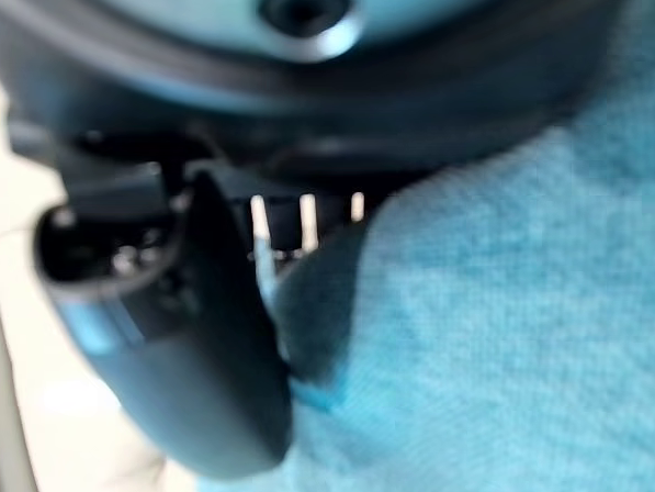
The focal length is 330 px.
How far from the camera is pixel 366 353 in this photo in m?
0.08

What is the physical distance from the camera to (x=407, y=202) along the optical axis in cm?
7.6

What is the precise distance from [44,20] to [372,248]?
6.7 cm

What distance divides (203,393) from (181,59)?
6.2cm

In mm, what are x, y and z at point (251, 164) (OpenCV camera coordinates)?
(-15, -16, 64)

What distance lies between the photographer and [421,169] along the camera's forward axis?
6.8 cm

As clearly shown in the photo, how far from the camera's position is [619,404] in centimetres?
5.7

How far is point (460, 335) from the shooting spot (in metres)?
0.07

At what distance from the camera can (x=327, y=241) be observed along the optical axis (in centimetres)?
9.2

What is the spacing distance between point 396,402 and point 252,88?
0.247ft

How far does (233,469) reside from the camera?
0.08 meters

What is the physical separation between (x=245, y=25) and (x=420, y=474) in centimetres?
10.0

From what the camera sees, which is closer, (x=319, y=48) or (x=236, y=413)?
(x=319, y=48)

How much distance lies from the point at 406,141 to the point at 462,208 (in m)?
0.02

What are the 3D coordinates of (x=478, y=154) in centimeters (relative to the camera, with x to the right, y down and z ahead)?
(2.9, -1.7, 6.4)

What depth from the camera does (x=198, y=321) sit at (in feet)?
0.21

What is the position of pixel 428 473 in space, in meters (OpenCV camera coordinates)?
(0.025, 0.057, 0.080)

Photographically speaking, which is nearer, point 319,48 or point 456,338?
point 319,48

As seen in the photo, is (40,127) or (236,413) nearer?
(40,127)

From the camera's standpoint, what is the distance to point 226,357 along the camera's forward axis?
0.230 ft
